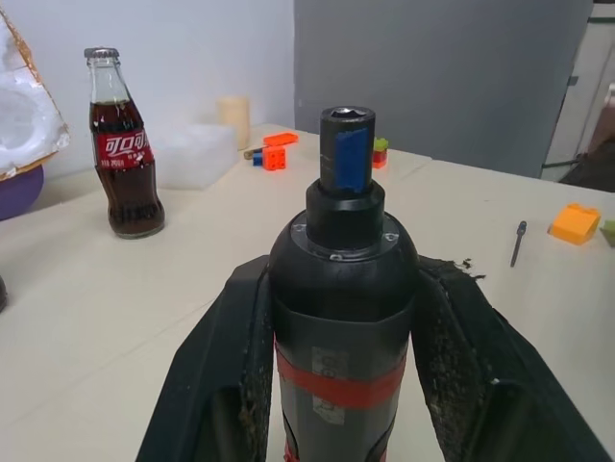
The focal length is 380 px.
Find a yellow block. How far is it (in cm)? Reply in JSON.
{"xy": [577, 223], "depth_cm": 39.1}
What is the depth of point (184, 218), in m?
0.455
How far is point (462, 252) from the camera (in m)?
0.375
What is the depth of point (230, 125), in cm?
67.3
